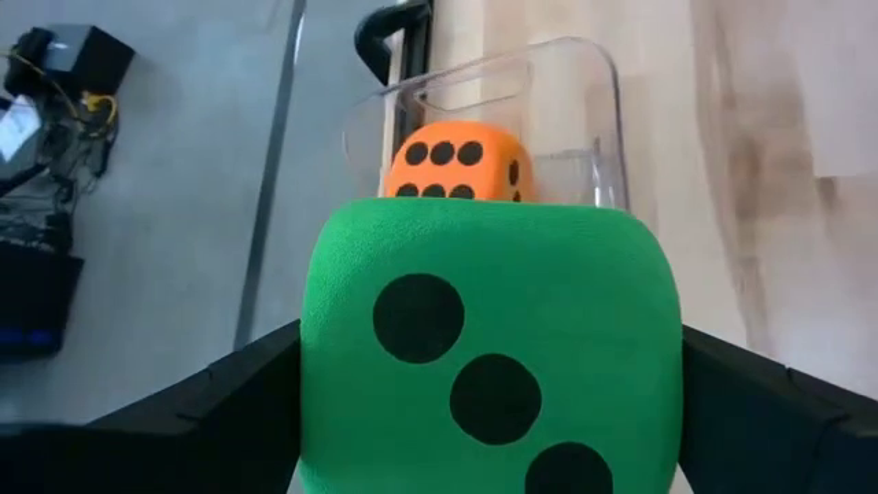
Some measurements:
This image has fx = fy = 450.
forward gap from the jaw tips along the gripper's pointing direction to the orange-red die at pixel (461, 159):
178 mm
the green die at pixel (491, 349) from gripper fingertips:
28 mm
